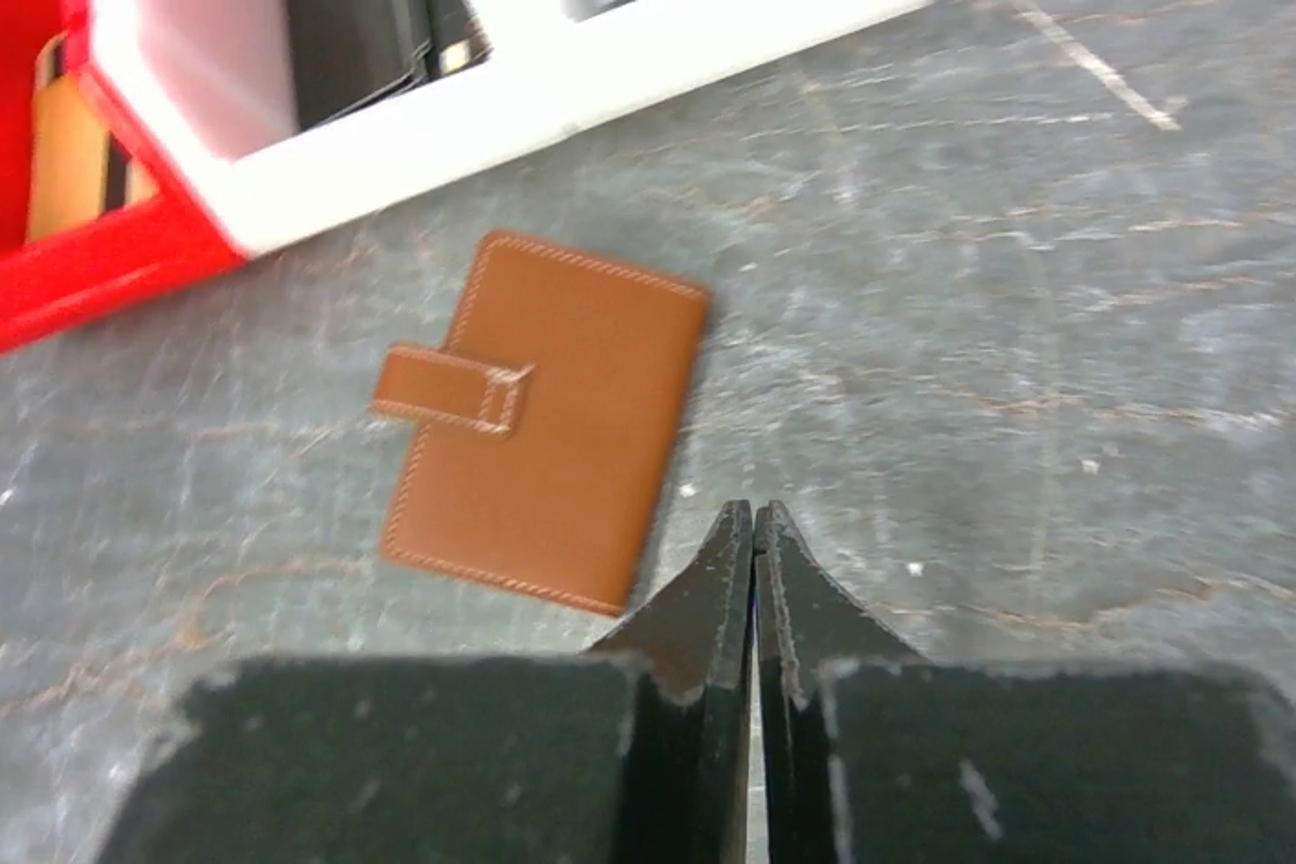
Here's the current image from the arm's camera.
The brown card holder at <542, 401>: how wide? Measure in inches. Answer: Approx. 3.4 in
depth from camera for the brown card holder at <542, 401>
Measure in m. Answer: Approx. 0.234 m
